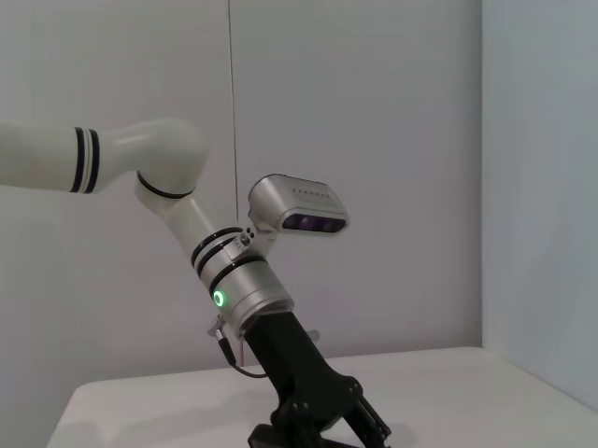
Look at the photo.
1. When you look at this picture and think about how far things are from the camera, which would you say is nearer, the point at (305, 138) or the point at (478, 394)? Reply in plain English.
The point at (478, 394) is closest.
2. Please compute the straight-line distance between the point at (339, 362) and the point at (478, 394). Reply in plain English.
Somewhere around 7.9 in.
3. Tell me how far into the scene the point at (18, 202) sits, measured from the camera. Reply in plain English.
Estimated at 30.0 in.
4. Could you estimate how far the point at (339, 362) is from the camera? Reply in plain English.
32.6 in, roughly.
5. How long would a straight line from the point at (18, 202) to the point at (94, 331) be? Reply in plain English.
I'd say 8.0 in.
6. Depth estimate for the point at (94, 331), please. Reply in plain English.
Roughly 31.3 in from the viewpoint.
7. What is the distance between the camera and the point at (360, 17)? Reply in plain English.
Its depth is about 32.7 in.
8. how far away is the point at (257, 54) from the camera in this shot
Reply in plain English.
31.8 in, roughly.
